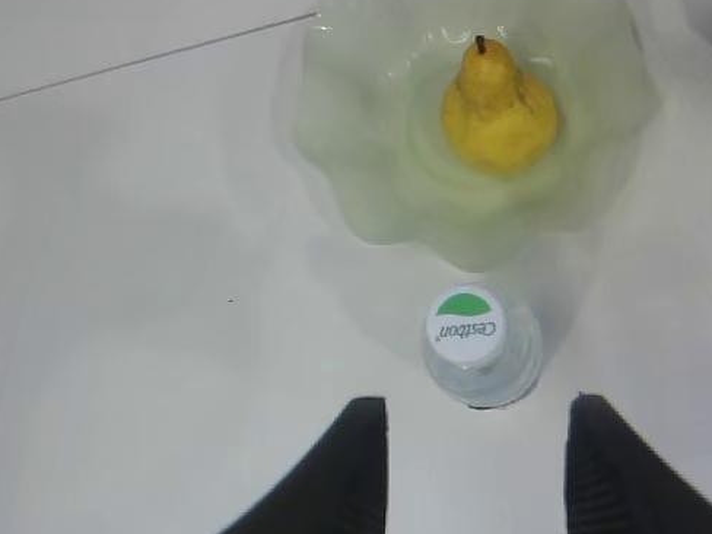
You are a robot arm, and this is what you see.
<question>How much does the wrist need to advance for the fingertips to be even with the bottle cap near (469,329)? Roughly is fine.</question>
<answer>6 inches.</answer>
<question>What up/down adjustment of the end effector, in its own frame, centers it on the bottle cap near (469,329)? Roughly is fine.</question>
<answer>2 inches down.</answer>
